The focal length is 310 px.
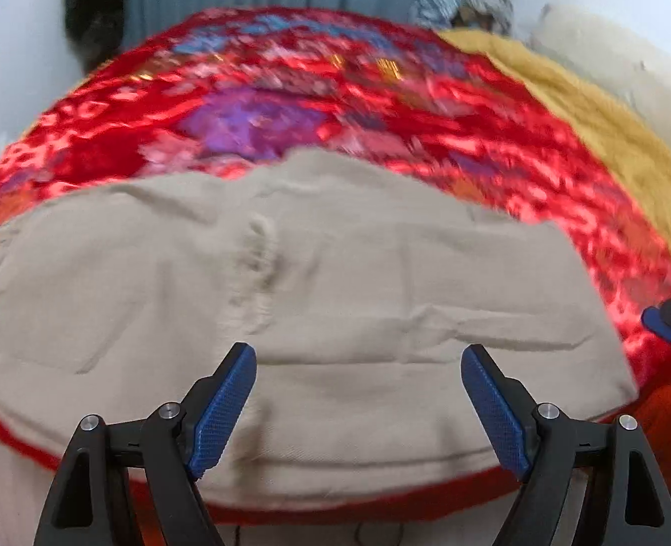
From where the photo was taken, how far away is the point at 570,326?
205 millimetres

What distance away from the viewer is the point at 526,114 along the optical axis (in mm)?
538

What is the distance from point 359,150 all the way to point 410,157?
0.197 ft

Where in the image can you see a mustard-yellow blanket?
[610,134]

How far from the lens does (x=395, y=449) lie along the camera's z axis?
14.6cm

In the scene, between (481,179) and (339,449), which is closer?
(339,449)

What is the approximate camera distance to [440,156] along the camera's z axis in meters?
0.341

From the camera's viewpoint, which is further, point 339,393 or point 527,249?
point 527,249

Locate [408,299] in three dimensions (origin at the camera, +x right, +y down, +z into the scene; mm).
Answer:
(49, 18, 203)

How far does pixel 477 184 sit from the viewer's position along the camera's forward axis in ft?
1.049

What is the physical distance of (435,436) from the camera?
5.99 inches

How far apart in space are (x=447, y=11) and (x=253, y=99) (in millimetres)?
2093

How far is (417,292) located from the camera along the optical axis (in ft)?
0.681

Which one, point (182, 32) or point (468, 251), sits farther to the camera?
point (182, 32)

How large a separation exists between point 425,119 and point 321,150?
0.740 feet

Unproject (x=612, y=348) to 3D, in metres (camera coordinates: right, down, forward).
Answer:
(0.255, 0.074, 0.191)

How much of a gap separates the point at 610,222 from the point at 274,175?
50.9 cm

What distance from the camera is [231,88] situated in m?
0.364
